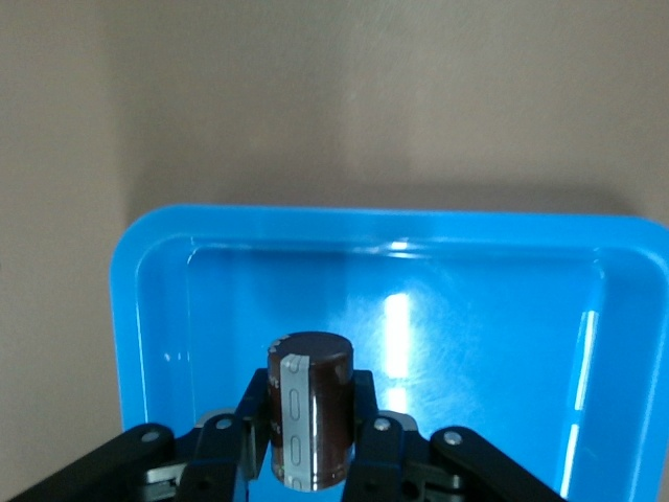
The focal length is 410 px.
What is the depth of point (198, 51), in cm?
18.8
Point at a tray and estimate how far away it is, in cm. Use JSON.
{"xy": [514, 328], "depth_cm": 21.1}
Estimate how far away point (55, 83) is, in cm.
19.2
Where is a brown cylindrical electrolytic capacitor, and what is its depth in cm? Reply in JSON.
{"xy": [309, 363], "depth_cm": 12.5}
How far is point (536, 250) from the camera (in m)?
0.180
